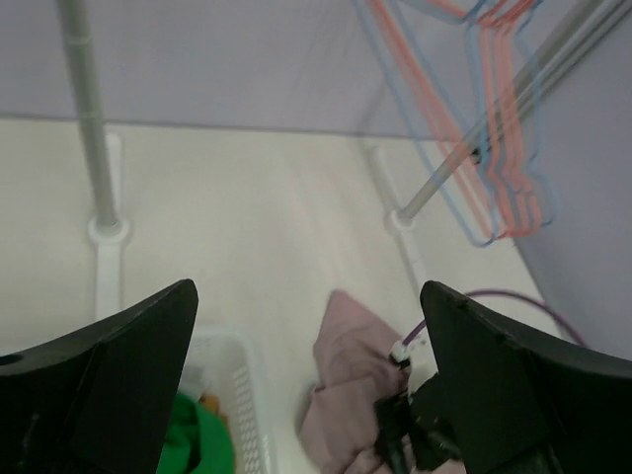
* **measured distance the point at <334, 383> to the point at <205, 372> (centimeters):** 18.7
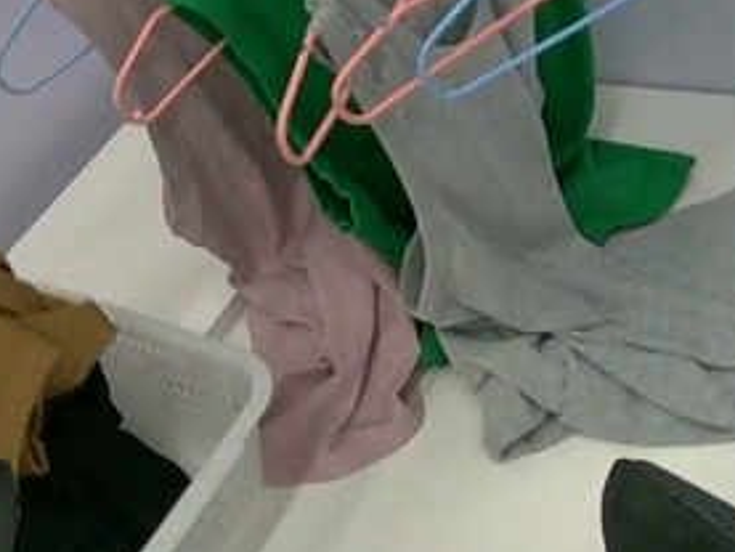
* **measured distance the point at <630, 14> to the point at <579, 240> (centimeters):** 22.1
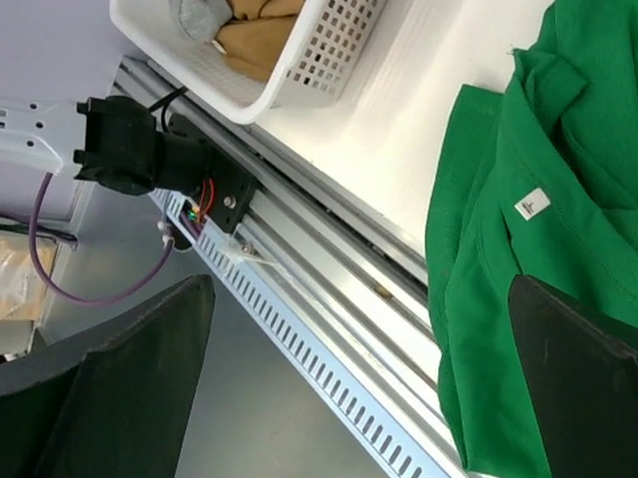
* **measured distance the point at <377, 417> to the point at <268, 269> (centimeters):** 18.4
